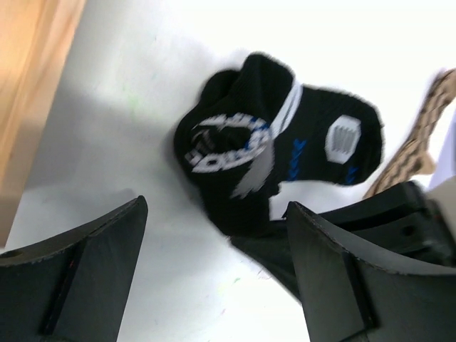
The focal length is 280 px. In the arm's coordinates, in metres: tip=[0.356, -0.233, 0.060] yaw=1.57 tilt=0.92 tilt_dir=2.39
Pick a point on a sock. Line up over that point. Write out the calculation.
Sock: at (260, 130)
Going straight down, the gripper lands at: (169, 185)
Gap right in the picture ≈ 0.035 m
Gap up in the picture ≈ 0.038 m
Picture right, in the arm's axes = (cos(yaw), sin(yaw)) = (cos(1.57), sin(1.57)) = (0.001, 1.000)
Picture up, in the arm's axes = (-sin(yaw), cos(yaw)) = (-1.000, 0.001)
Move = gap right × picture right + gap up × picture up = 0.035 × (0.001, 1.000) + 0.038 × (-1.000, 0.001) = (-0.038, 0.035) m
Target = tip + move = (0.356, -0.233) + (-0.038, 0.035) = (0.318, -0.198) m
Distance to move = √((-0.038)² + 0.035²) = 0.052 m
Lined up before the move (within 0.02 m)? 0.052 ≥ 0.02, so no
